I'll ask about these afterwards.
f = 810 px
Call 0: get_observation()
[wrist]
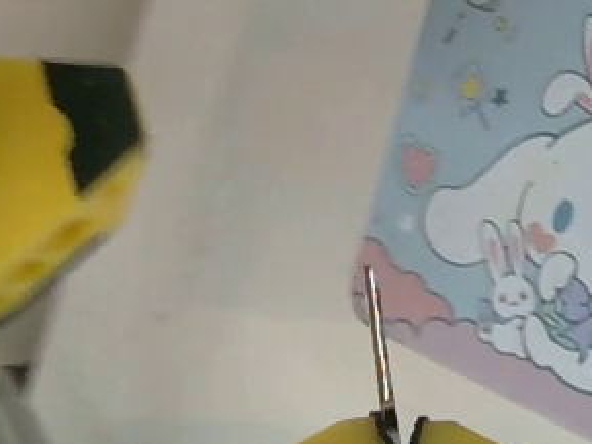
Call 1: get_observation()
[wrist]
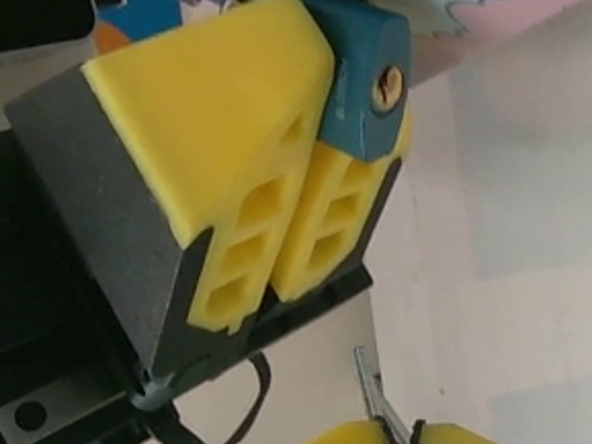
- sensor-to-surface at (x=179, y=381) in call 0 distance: 48.5 centimeters
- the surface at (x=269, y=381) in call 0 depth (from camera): 41.0 centimeters
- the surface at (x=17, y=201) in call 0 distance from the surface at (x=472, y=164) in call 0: 12.0 centimeters
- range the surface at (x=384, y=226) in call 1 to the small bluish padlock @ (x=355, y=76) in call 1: 49.1 centimeters
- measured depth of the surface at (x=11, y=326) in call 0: 75.3 centimeters
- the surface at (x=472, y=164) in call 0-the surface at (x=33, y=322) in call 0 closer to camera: The surface at (x=472, y=164) in call 0
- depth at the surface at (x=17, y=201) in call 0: 14.2 centimeters
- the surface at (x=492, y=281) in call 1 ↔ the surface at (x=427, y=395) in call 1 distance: 20.1 centimeters
